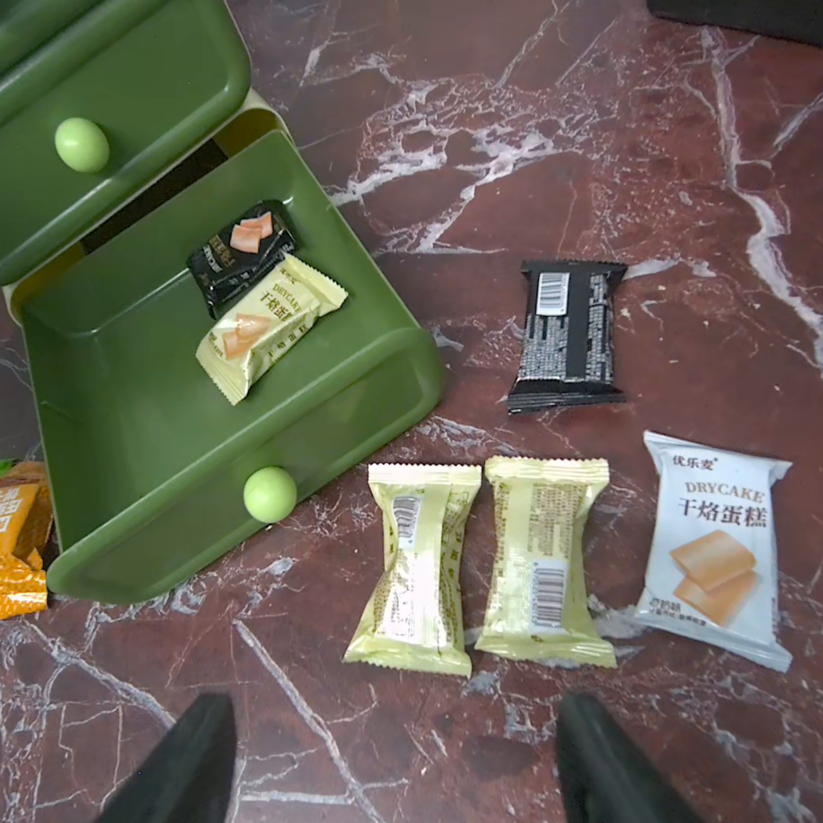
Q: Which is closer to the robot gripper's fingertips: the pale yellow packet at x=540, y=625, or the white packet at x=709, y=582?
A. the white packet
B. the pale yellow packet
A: B
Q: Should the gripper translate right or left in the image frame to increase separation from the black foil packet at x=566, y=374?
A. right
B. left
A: B
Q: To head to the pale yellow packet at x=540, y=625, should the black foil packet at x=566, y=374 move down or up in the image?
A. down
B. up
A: A
